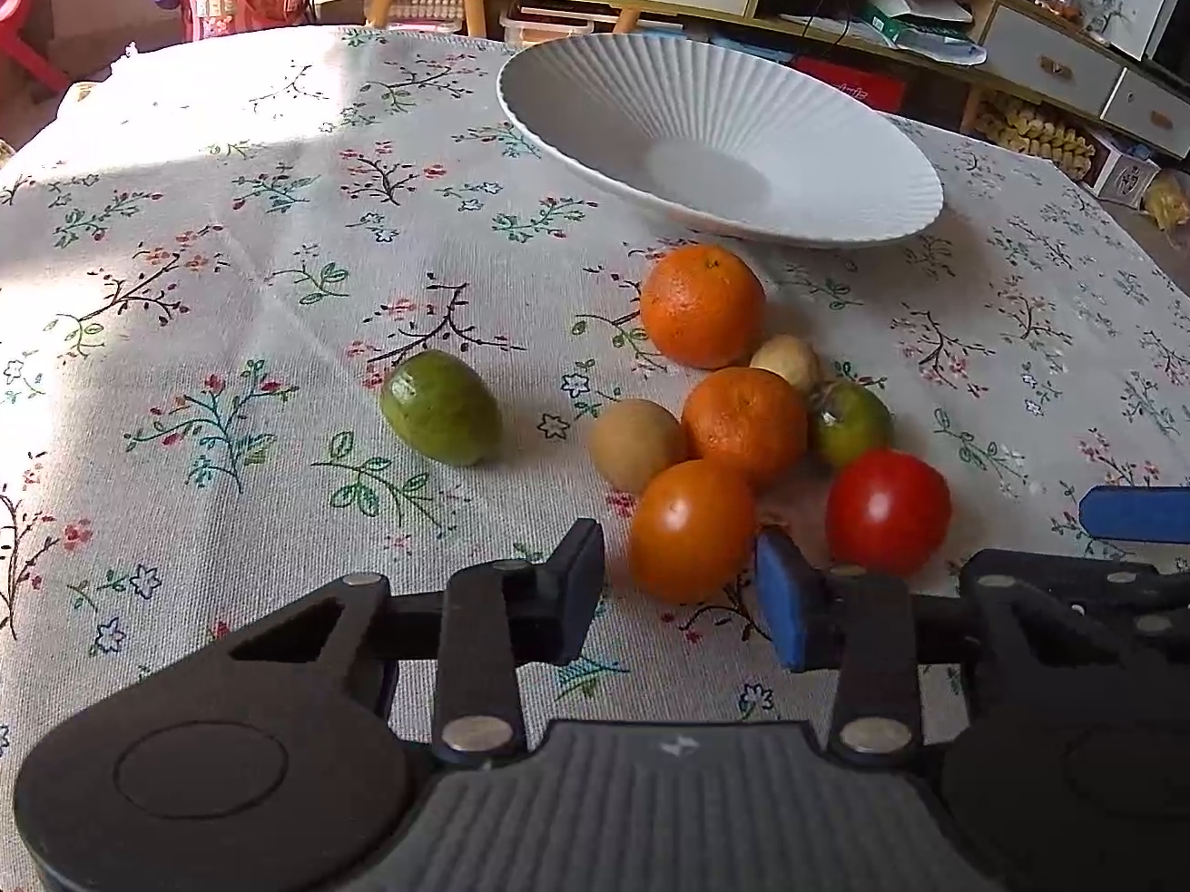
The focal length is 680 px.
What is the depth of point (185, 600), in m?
0.126
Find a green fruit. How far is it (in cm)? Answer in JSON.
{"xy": [438, 406], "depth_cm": 16.6}
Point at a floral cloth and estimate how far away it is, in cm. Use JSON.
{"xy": [207, 267], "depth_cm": 20.4}
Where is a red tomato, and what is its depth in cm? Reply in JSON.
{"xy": [888, 513], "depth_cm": 16.7}
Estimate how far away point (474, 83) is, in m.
0.354
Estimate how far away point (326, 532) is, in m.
0.154
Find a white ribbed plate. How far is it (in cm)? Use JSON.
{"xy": [722, 140], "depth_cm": 34.7}
